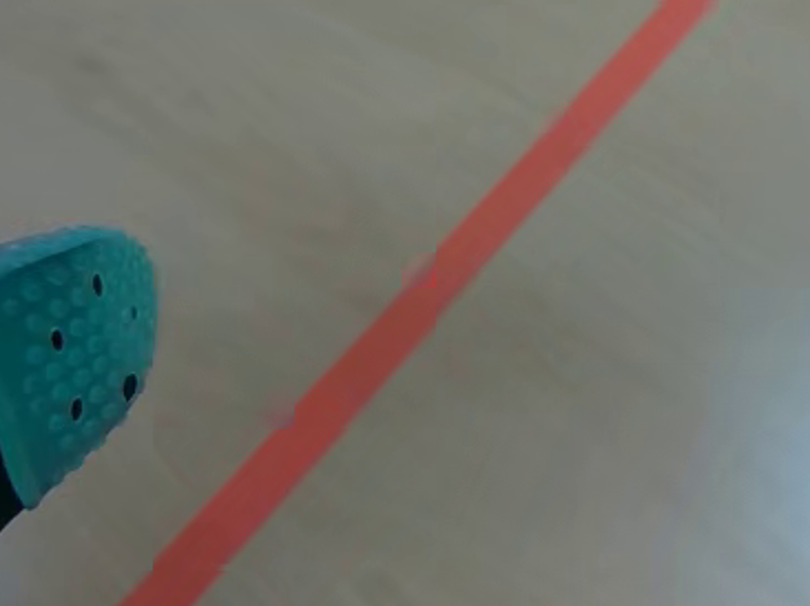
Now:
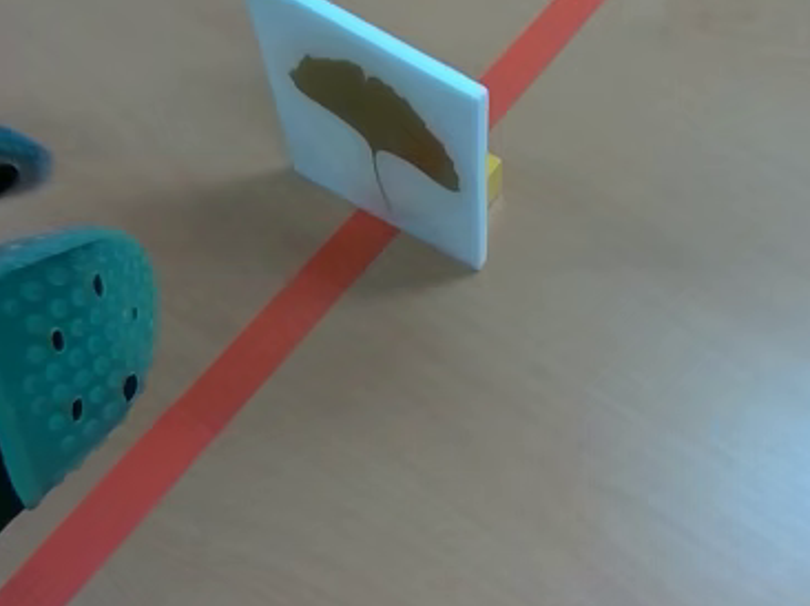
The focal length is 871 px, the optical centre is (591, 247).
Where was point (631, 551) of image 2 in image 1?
[772, 526]
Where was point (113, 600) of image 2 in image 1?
[274, 556]
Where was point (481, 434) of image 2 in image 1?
[618, 407]
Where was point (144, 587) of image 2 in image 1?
[302, 545]
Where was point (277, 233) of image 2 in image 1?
[418, 213]
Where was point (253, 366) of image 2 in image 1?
[398, 339]
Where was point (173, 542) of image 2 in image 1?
[327, 504]
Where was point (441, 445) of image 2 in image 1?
[579, 417]
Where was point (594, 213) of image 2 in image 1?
[726, 190]
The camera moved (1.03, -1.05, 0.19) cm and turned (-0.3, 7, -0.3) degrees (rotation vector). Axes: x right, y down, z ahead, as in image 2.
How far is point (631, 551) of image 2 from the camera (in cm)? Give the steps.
Same point in image 1: (772, 526)
Lens distortion: small
Corrected for the turn = (772, 526) rotated by (0.3, -7, 0.3) degrees = (662, 517)
Parallax in y = 517 - 551 = -34 px
Pixels from centre = 517 - 247 = 270 px
Depth = (focal length × move down - pixels from centre × move ahead) / parallax = (871 × (-1.05) - 270 × 0.19) / (-34) = (-914.55 - 51.3) / (-34) = -965.85 / (-34) = 28.4 cm
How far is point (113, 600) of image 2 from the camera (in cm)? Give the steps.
Same point in image 1: (274, 556)
Lens distortion: too large to triangulate
Depth ≈ 27.1 cm
